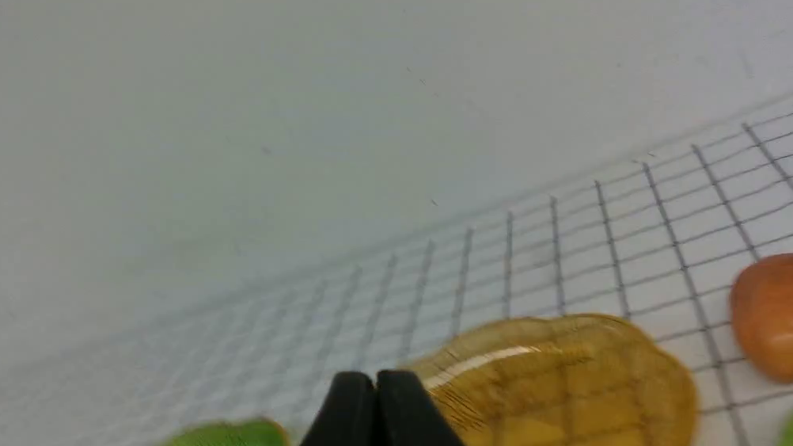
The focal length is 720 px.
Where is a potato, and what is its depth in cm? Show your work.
Position in the image: (785, 299)
Endpoints: (786, 253), (786, 382)
Size in pixels = 382 - 253 = 129 px
Physical size ≈ 7.3 cm
Depth = focal length * physical size / size in pixels = 720 * 7.3 / 129 = 40.7 cm
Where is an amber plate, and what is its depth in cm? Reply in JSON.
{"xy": [563, 398], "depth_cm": 44.8}
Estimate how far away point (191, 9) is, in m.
0.70
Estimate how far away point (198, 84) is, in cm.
73.6
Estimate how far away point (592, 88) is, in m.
0.72
